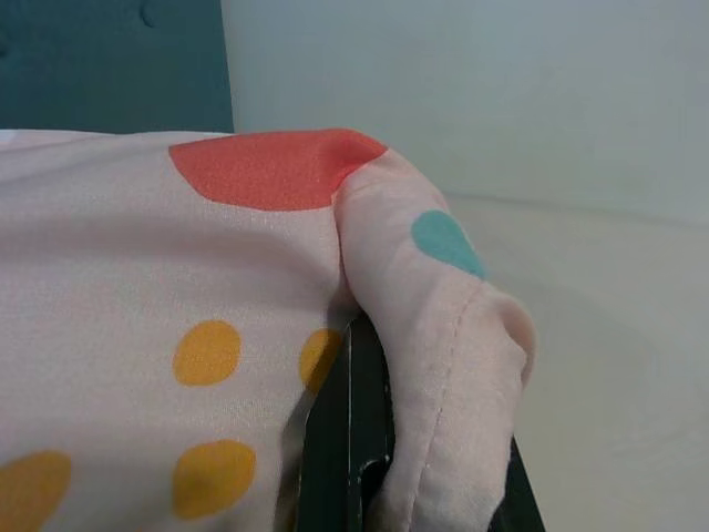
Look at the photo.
Input: The spot at pixel (421,366) and the spot at pixel (306,214): distance? Measure in mm.
Output: 47
Input: In this picture, how far from the camera is the spot at pixel (306,214)? Measure in mm.
Output: 100
Input: Could you estimate how far the spot at pixel (142,439) is from the camera? Measure in mm.
Output: 71
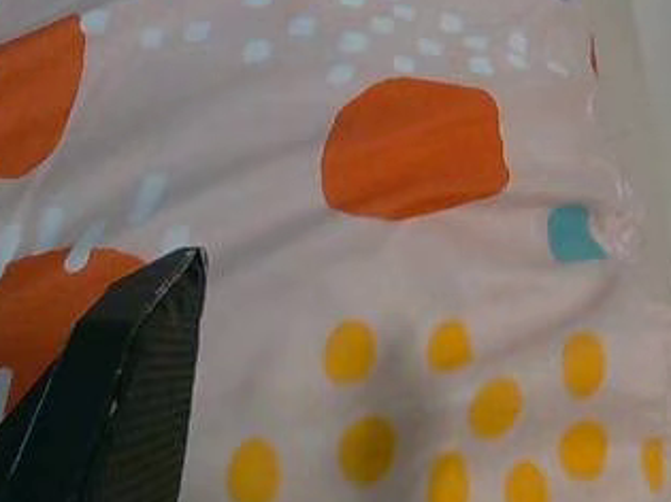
Input: The spot at pixel (486,37) and the spot at pixel (26,28): distance? Measure in mm.
Output: 146
Input: In this picture, how far from the camera is the spot at pixel (486,37)? Measure in mm.
Output: 269
Input: Could you estimate how far the spot at pixel (141,228) is from the camera? Measure in mm.
Output: 227
